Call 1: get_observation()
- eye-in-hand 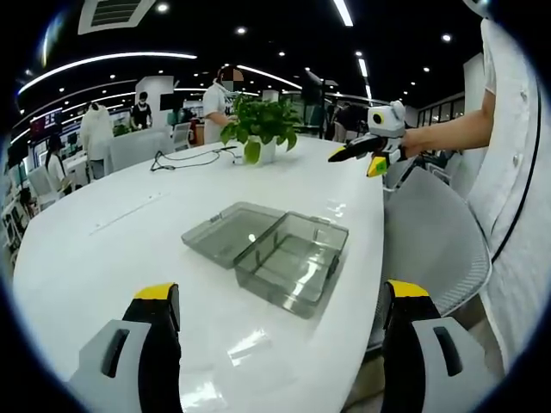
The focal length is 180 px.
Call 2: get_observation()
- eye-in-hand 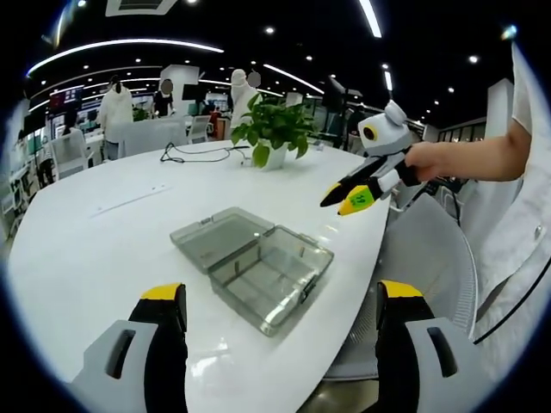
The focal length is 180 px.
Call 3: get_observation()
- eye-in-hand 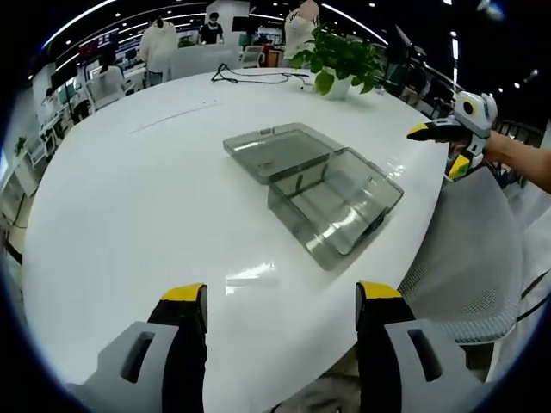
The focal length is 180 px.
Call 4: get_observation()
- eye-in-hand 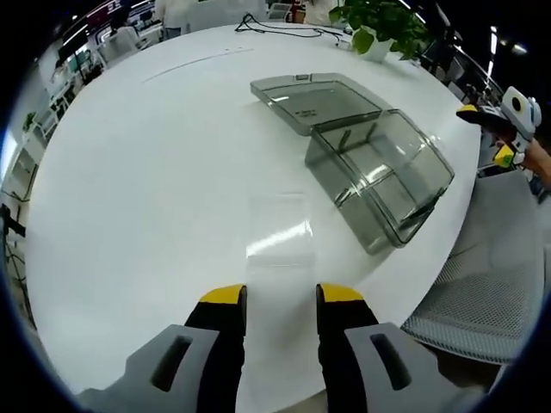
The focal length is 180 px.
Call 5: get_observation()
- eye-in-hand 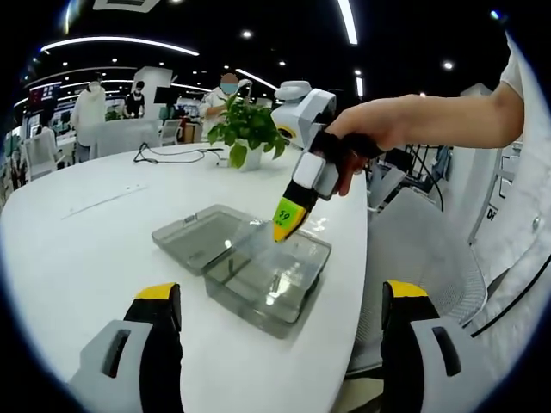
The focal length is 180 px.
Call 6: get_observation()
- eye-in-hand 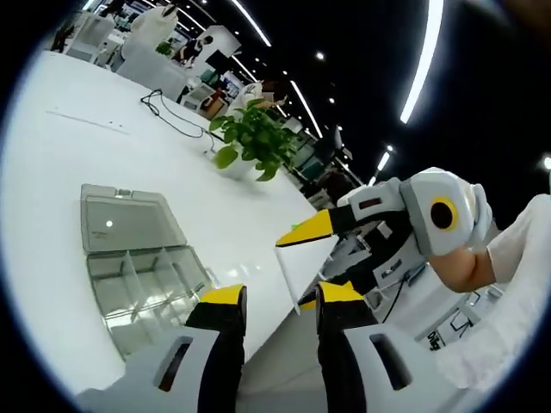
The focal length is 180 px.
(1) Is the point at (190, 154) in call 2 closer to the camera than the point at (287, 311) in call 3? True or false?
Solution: False.
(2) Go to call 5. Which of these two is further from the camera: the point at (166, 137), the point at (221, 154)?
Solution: point at (166, 137)
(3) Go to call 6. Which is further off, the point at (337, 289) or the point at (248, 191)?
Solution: point at (248, 191)
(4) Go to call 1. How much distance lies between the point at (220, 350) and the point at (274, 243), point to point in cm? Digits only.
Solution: 19.1
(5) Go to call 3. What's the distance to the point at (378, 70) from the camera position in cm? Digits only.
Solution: 45.3
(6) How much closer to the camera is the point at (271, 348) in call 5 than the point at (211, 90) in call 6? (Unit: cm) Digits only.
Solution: 215.2
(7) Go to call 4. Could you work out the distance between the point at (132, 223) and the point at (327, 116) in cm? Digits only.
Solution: 22.5
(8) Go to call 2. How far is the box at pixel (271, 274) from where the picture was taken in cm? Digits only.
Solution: 27.6
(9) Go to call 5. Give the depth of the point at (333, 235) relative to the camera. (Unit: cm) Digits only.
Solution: 39.6
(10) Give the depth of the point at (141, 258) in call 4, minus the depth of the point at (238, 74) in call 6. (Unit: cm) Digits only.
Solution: -416.2
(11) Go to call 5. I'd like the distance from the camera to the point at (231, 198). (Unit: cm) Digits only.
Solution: 46.2
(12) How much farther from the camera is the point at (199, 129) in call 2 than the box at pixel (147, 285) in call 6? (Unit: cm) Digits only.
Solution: 237.7
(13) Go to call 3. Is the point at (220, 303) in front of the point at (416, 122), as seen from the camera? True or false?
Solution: True.
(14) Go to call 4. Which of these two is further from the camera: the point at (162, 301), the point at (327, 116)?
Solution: point at (327, 116)
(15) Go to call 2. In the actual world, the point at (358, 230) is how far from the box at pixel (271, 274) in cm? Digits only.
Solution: 26.6
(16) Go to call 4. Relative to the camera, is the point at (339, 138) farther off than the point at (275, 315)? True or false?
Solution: True.
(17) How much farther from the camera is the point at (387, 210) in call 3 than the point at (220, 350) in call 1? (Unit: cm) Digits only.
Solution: 4.6
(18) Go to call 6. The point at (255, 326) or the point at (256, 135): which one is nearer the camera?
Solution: point at (255, 326)
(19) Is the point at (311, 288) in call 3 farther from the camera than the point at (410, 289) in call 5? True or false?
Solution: True.
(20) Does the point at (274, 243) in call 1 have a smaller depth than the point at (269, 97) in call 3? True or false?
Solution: True.
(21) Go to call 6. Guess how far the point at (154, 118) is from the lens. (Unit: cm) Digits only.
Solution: 49.9
